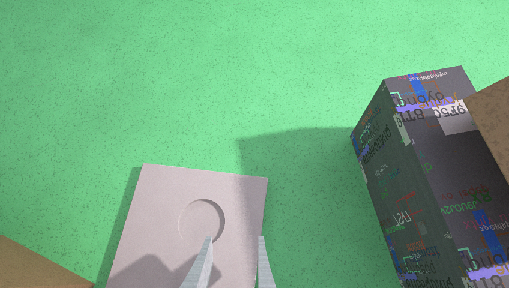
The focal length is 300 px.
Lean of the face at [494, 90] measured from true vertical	36 degrees
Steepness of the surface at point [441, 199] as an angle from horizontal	0 degrees
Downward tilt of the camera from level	66 degrees
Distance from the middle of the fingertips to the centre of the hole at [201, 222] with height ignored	1.2 inches
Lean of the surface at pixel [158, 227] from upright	90 degrees
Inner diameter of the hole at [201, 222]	1.2 inches
